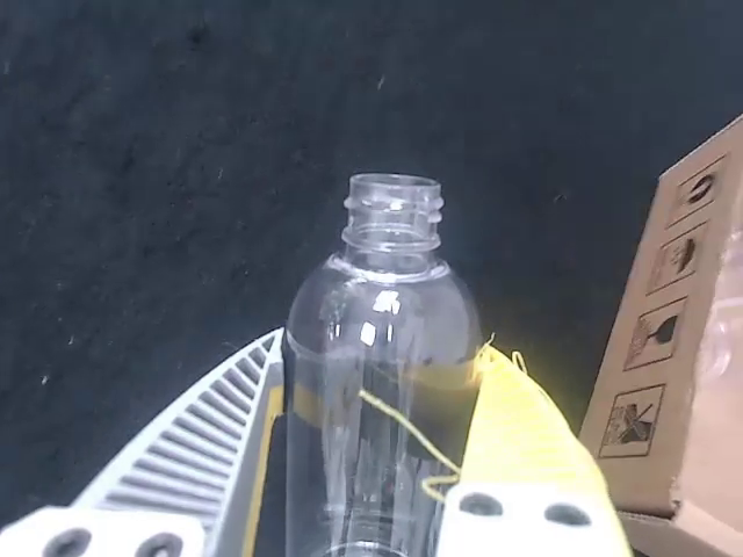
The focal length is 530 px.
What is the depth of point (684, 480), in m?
0.13
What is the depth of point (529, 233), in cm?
20.5
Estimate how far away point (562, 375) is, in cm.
18.8
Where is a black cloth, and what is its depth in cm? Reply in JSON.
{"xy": [184, 138], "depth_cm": 18.9}
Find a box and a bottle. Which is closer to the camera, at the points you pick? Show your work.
Box: at (662, 432), depth: about 14.5 cm
Bottle: at (383, 324), depth: about 10.8 cm
Compare the depths: 10.8 < 14.5
Answer: bottle
